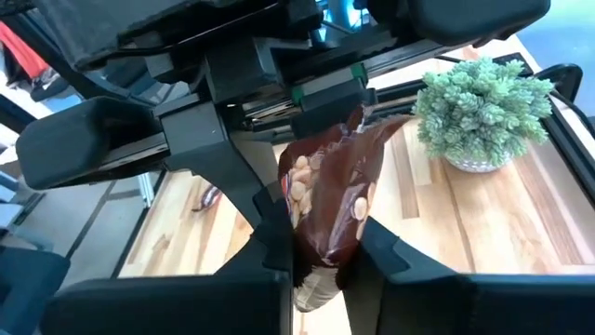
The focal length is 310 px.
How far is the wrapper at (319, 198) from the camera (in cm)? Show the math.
True size: about 2.5 cm
Edges: (282, 184), (366, 218)
Size in pixels = sqrt((366 - 282)^2 + (218 - 184)^2) = 91 px
Depth = focal length * true size / size in pixels = 310 * 2.5 / 91 = 8.5 cm
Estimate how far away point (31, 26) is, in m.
0.486
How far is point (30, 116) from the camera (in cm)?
67.0
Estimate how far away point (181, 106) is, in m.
0.109
